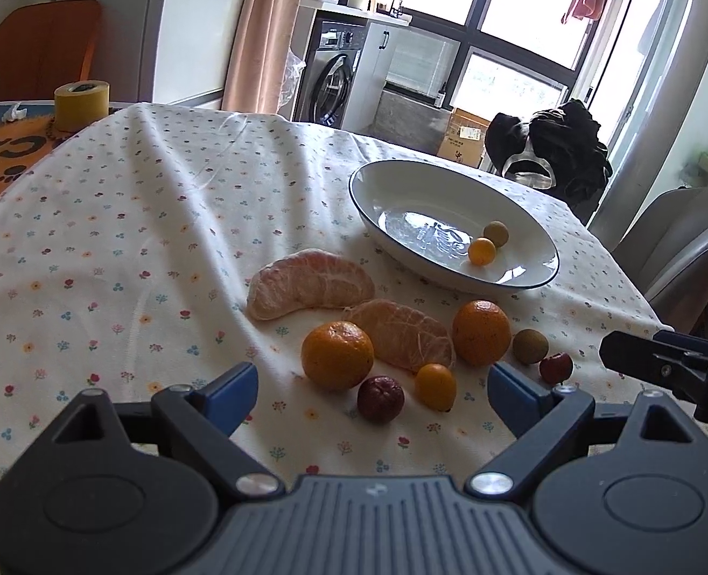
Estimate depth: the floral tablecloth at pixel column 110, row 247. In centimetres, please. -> 25.5 centimetres
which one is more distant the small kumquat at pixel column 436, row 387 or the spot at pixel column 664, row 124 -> The spot at pixel column 664, row 124
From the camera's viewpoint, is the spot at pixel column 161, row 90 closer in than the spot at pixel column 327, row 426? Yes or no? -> No
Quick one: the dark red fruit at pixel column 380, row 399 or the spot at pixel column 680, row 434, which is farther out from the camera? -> The dark red fruit at pixel column 380, row 399
